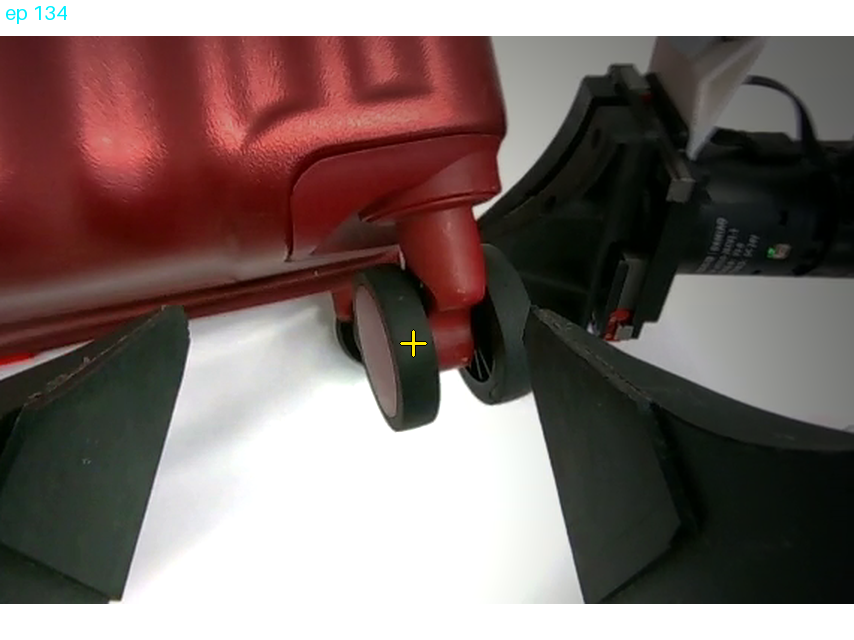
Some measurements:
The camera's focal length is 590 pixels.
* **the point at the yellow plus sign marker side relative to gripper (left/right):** right
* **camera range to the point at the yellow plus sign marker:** 7 in
